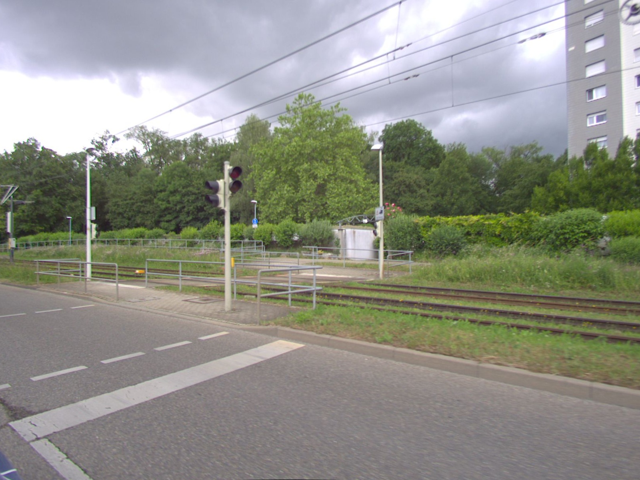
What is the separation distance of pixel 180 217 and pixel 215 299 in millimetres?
61915

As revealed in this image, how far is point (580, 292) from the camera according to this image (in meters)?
12.4

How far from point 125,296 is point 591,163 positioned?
42.6 meters

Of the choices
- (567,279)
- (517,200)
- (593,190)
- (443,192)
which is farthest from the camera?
(517,200)

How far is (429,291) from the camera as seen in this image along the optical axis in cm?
1332

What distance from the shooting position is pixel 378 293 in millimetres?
12802

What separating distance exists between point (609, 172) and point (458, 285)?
27452 mm

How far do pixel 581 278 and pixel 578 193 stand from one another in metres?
27.8

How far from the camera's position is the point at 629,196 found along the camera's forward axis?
33092mm

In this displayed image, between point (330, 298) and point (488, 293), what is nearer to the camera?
point (330, 298)

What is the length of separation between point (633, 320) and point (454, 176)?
6190cm

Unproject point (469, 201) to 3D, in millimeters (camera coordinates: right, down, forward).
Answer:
(24472, -6262, 67786)

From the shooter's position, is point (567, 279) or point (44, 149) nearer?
point (567, 279)

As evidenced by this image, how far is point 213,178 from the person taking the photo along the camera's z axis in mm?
72995

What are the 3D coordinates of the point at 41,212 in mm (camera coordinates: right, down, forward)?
(-44759, -4317, 61074)

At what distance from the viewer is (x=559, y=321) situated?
26.6 ft

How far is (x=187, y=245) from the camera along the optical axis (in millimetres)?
33880

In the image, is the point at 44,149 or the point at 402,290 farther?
the point at 44,149

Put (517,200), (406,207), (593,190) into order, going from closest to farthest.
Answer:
1. (593,190)
2. (406,207)
3. (517,200)

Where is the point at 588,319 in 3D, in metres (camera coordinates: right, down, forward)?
(5.49, 1.60, 8.63)

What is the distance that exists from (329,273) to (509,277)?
8.04 meters

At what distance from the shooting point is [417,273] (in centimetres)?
1798

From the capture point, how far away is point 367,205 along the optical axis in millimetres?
48951
